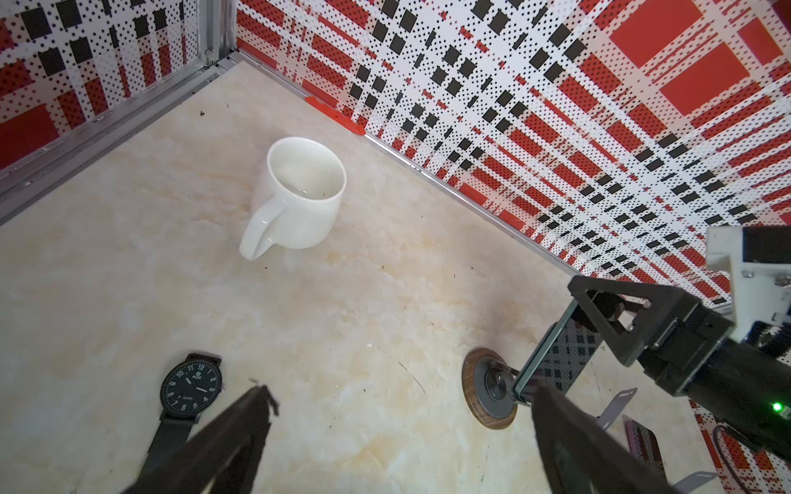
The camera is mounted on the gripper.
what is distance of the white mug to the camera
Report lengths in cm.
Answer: 26.2 cm
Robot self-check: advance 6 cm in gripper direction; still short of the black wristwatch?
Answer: yes
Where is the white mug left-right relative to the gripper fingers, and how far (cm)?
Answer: left 11.1 cm
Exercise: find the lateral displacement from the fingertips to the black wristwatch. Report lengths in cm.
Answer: left 16.7 cm
